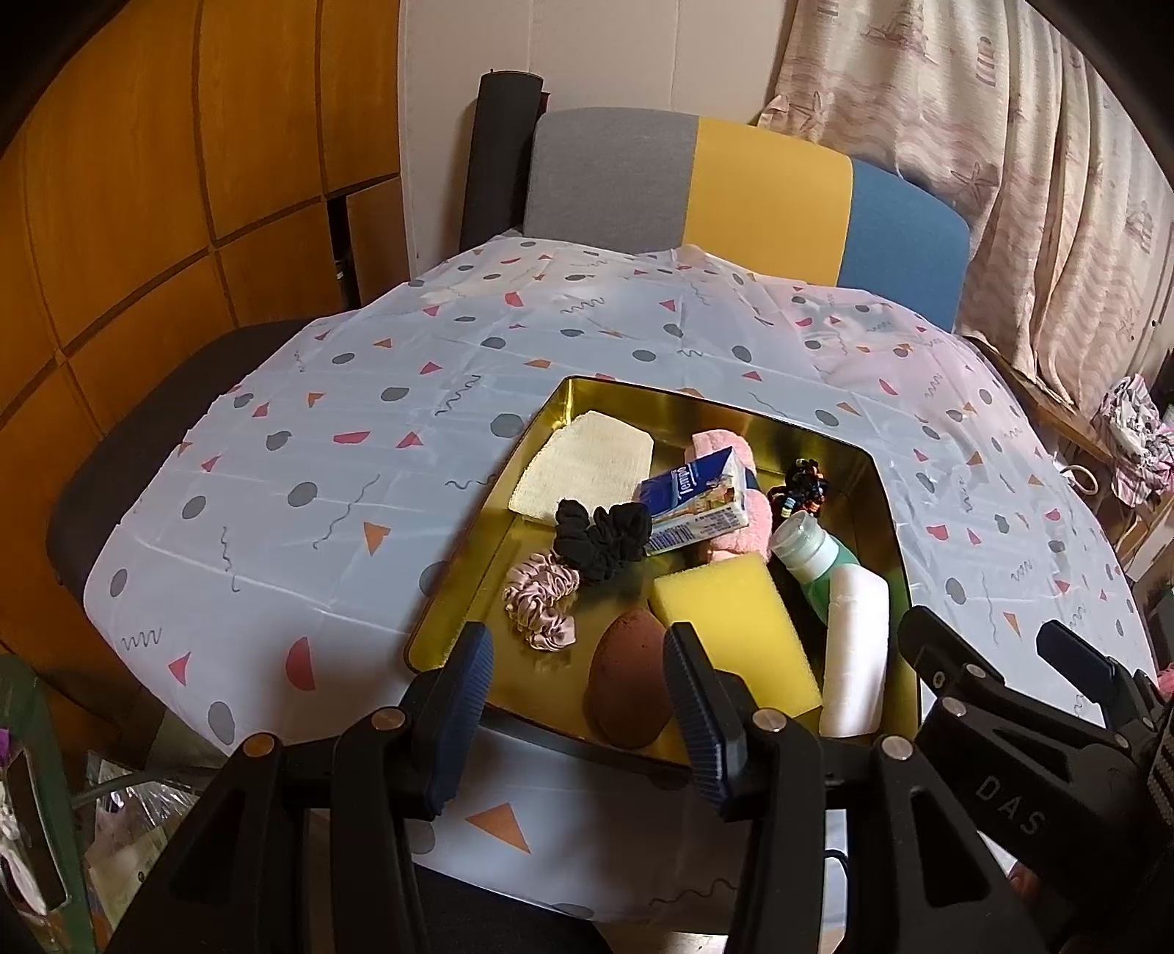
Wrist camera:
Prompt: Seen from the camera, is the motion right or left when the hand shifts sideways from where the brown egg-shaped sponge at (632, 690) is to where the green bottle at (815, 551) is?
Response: right

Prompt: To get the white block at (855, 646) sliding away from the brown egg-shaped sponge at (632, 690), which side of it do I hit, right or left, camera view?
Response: left

